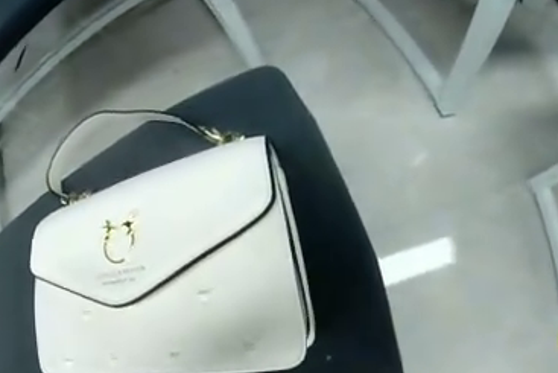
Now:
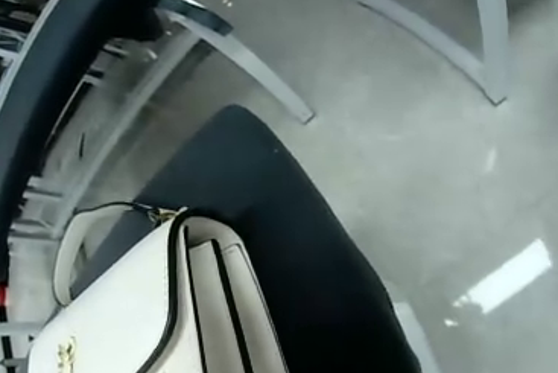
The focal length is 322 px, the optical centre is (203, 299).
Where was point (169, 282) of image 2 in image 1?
[269, 174]
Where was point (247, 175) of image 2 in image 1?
[280, 123]
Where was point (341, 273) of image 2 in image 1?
[341, 203]
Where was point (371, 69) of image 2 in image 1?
[336, 52]
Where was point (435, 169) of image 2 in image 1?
[369, 152]
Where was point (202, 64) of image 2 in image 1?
[168, 4]
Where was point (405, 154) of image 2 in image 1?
[344, 132]
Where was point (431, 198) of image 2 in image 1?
[358, 174]
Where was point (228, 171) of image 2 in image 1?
[265, 115]
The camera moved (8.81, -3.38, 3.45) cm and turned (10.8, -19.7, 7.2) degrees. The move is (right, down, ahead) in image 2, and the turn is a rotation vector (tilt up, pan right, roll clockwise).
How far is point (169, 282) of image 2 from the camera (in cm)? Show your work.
Same point in image 1: (269, 174)
Lens distortion: too large to triangulate
Depth ≈ 10.8 cm
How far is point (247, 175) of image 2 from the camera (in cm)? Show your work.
Same point in image 1: (280, 123)
Lens distortion: too large to triangulate
Depth ≈ 16.2 cm
